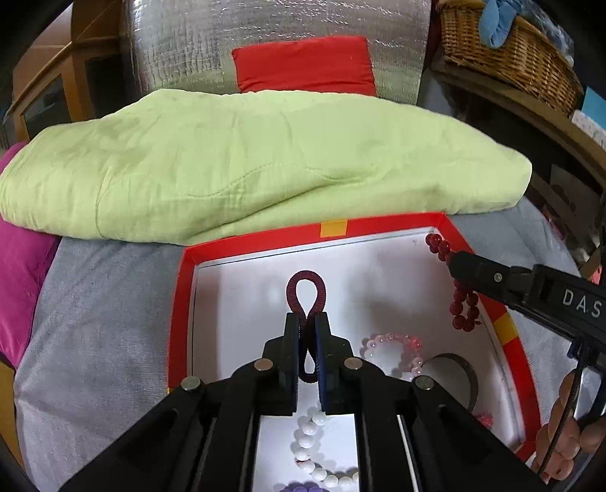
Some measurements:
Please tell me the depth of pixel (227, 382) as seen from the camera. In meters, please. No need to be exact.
approximately 0.07 meters
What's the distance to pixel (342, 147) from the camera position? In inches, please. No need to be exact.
approximately 9 inches
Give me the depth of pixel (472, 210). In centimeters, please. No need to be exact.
approximately 26 centimeters
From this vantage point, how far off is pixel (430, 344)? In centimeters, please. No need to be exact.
approximately 16 centimeters
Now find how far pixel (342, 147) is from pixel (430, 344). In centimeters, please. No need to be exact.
approximately 21 centimeters
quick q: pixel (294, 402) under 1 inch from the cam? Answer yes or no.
no
